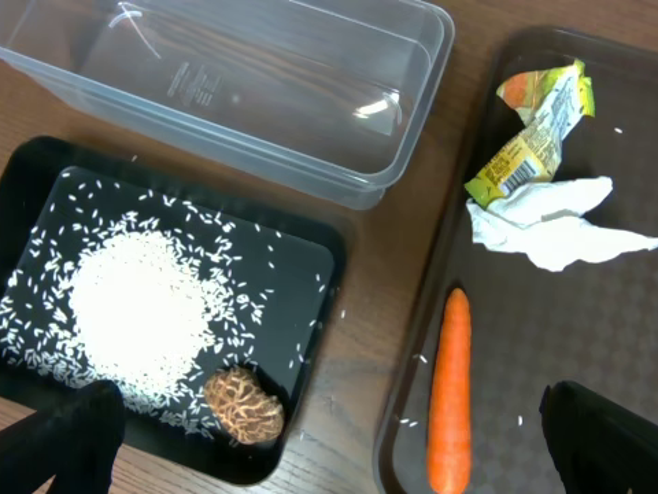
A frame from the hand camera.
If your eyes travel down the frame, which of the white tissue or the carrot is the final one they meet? the carrot
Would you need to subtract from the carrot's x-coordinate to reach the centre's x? yes
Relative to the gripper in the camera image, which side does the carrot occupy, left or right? right
